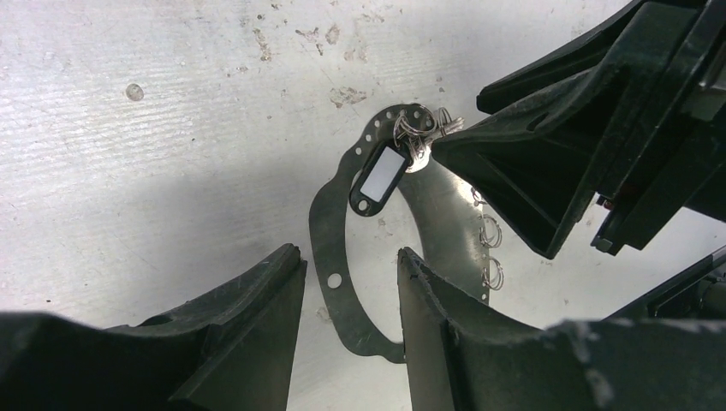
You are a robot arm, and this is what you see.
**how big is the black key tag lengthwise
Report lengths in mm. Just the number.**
48

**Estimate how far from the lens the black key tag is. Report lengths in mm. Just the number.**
218

